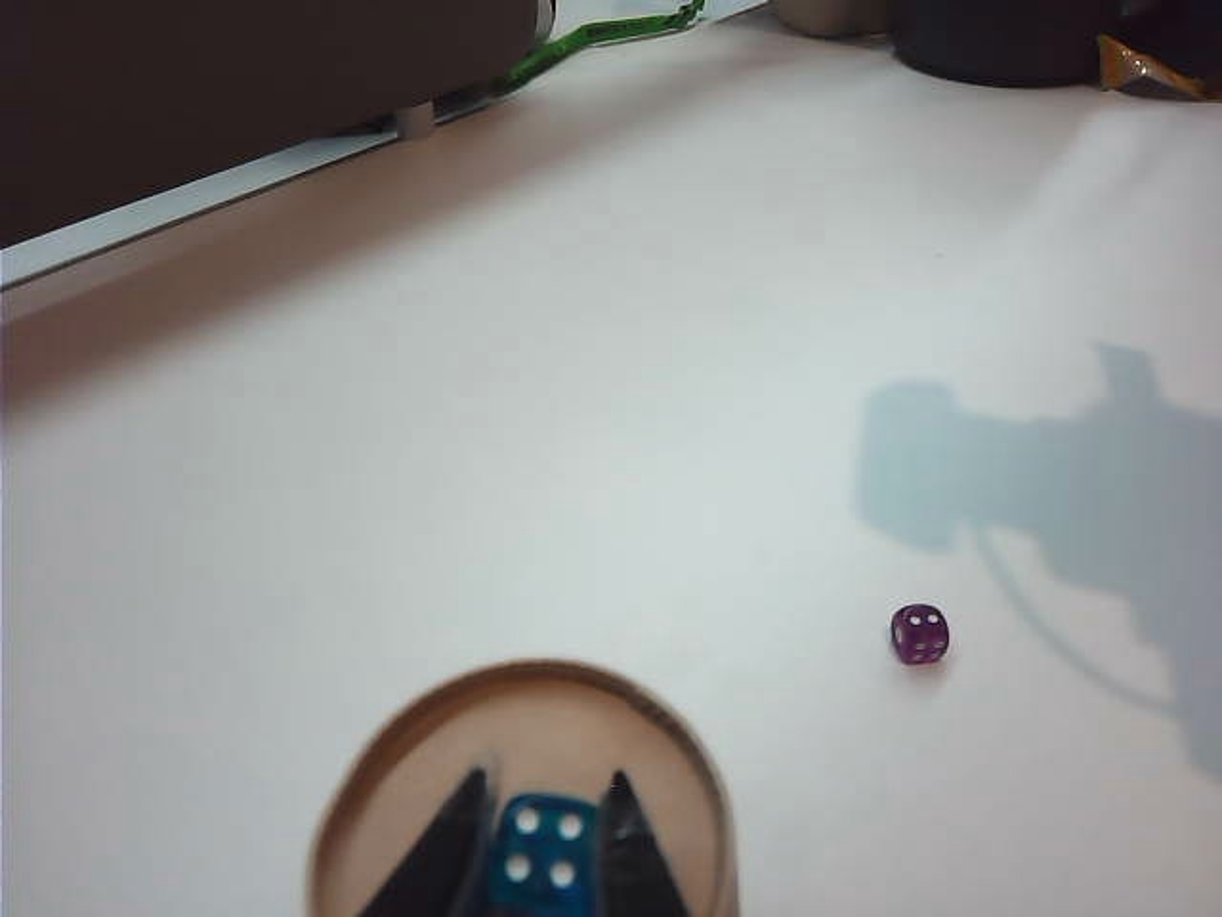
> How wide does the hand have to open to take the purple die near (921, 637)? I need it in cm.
approx. 1.5 centimeters
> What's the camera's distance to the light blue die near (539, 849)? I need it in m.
approx. 0.096 meters
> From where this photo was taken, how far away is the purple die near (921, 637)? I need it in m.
approx. 0.232 meters
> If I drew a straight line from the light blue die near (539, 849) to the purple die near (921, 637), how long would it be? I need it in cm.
approx. 16.2 centimeters
